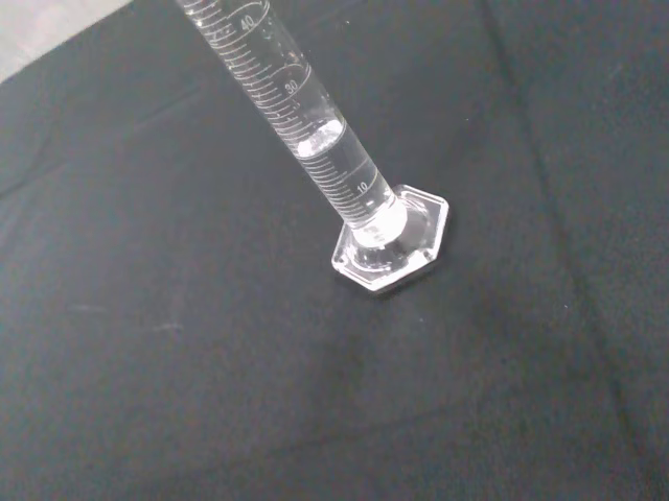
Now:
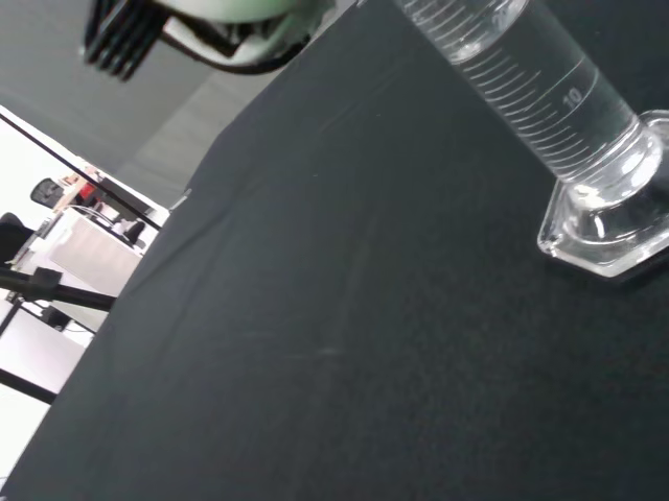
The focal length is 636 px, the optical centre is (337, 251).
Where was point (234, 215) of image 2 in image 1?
[37, 185]
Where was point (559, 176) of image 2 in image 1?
[347, 223]
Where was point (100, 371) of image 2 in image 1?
out of view
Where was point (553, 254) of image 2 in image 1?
[340, 271]
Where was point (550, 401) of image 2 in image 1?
[335, 365]
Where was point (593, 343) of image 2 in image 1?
[361, 331]
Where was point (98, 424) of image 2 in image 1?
out of view
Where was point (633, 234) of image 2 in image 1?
[388, 266]
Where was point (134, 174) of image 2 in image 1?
out of view
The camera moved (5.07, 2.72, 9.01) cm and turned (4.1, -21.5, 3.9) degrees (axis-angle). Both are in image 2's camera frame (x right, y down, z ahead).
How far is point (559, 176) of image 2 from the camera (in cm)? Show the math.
Match in image 1: (347, 223)
Lens distortion: small
Without the rotation = (347, 223) rotated by (-4.1, 21.5, -3.9) degrees = (598, 259)
Shift in y = 259 - 176 = 83 px
Pixels from centre = 259 - 251 = 8 px
Depth = (focal length * move down - pixels from centre * move ahead) / shift = (636 * 2.72 - 8 * 9.01) / 83 = (1729.92 - 72.08) / 83 = 1657.84 / 83 = 20.0 cm
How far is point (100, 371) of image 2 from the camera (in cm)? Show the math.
Match in image 1: out of view, so can't triangulate
Depth by eye ~ 58.6 cm
